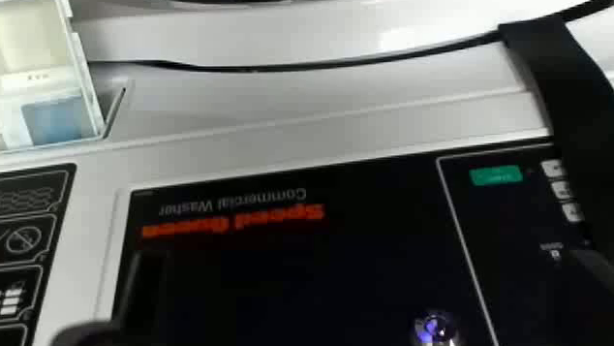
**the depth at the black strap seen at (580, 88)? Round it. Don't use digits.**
Forty centimetres.

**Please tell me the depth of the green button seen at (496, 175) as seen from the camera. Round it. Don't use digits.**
Thirty-six centimetres.

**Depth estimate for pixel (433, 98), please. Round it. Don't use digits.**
Forty-two centimetres.

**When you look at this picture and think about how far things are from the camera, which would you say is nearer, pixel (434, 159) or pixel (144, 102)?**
Pixel (434, 159).

